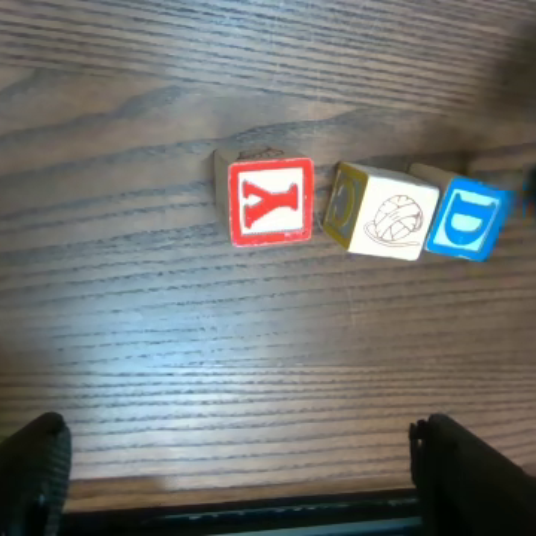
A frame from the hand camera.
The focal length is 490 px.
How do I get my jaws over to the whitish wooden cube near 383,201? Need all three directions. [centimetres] right: 5.4; up: 1.7; forward: 9.9
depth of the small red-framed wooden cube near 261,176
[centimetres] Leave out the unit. 16.4
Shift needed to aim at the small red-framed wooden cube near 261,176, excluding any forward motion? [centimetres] right: 0.8; up: 2.8
